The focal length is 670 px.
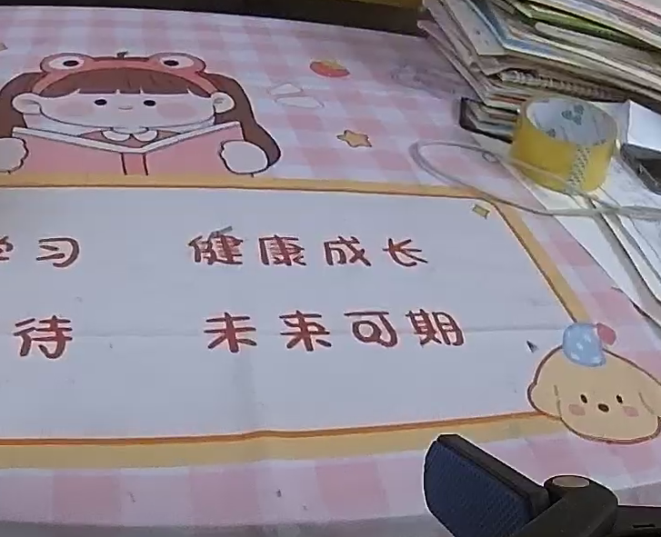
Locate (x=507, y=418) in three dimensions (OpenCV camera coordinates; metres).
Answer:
(0.087, 0.071, 0.315)

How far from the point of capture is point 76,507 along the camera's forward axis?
22.8 centimetres

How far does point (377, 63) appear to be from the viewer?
654mm

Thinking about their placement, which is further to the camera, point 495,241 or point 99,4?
point 99,4

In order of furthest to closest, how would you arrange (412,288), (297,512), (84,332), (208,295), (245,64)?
(245,64), (412,288), (208,295), (84,332), (297,512)

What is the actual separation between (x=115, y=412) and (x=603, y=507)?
22.4 centimetres

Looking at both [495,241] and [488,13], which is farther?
[488,13]

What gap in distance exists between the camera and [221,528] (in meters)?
0.238

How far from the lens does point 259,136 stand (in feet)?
1.571

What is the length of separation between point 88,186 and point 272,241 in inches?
4.57

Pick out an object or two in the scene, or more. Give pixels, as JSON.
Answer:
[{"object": "tape roll", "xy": [565, 144]}]

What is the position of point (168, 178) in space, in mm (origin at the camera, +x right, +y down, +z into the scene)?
(-100, -56, 412)

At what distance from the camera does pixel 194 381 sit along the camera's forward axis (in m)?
0.290

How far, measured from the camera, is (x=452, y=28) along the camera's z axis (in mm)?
667

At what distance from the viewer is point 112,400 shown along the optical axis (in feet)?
0.888

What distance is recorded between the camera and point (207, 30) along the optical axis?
2.102ft

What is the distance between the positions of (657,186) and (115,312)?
45.1 cm

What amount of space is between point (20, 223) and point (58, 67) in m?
0.227
